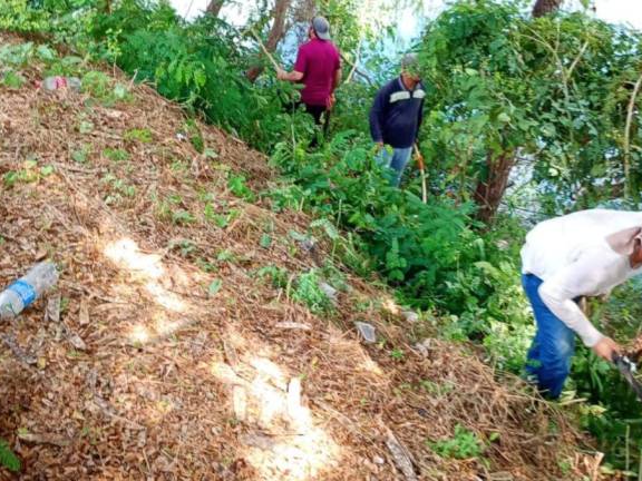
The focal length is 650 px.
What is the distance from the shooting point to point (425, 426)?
330 centimetres

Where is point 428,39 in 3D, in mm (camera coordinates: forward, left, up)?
(5971, -990, 1853)

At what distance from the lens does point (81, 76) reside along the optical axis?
224 inches

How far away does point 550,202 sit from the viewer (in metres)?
5.68

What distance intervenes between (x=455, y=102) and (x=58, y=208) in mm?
3962

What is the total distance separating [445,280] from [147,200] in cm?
232

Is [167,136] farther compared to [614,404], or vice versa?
[167,136]

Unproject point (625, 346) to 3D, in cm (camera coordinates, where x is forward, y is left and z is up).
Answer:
(464, -217, -76)

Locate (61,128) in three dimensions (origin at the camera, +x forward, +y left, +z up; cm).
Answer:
(477, 192, 83)

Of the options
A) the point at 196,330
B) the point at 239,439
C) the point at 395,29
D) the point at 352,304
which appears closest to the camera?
the point at 239,439

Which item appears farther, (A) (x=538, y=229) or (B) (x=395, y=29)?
(B) (x=395, y=29)

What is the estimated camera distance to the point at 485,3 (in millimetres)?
5740

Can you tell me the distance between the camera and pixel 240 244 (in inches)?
168

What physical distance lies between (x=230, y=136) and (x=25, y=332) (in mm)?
3335

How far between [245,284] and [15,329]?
131 cm

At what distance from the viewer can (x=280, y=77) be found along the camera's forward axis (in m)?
7.09

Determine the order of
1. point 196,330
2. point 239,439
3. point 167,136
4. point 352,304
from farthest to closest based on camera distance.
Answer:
point 167,136
point 352,304
point 196,330
point 239,439

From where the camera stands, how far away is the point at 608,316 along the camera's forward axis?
5.05m

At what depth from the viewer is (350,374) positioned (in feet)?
11.3

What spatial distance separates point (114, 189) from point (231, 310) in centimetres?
133

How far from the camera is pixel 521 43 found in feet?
18.8

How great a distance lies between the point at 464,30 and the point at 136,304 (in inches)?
154
